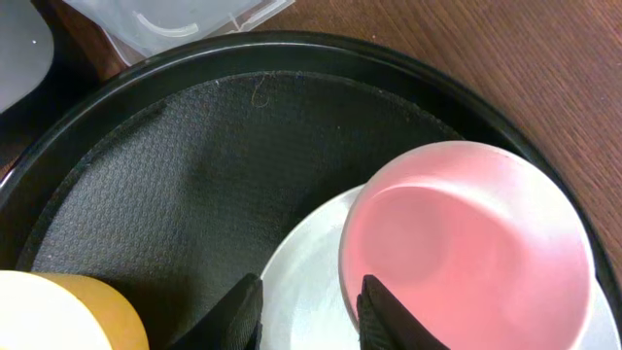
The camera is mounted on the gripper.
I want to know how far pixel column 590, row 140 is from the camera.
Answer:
Roughly 19.1 cm
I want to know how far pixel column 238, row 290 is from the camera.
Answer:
Roughly 8.0 cm
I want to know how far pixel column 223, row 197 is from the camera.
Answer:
Roughly 19.5 cm
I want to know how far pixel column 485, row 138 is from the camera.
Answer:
Roughly 17.8 cm
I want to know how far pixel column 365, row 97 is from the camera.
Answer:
Roughly 19.6 cm
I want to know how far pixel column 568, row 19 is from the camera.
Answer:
Roughly 20.0 cm
